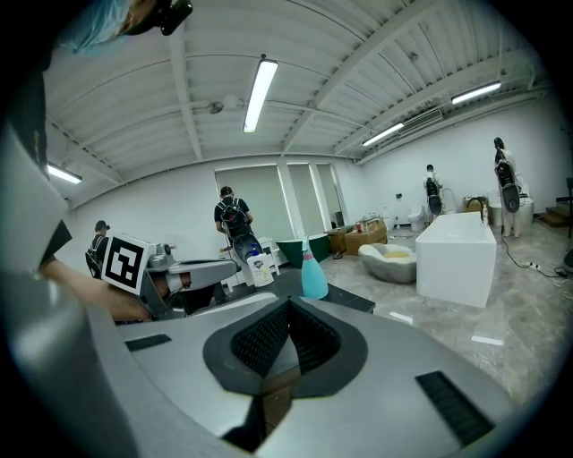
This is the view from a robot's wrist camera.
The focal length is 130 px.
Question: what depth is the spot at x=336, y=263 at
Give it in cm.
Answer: 260.3cm.

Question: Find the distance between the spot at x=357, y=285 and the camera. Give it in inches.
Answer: 63.2in.

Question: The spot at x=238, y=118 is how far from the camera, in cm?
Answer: 182.8cm.

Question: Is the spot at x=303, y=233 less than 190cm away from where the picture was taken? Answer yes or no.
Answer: No.

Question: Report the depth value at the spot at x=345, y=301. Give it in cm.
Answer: 35.4cm.

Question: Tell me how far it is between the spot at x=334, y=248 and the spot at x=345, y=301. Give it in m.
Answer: 2.900m.

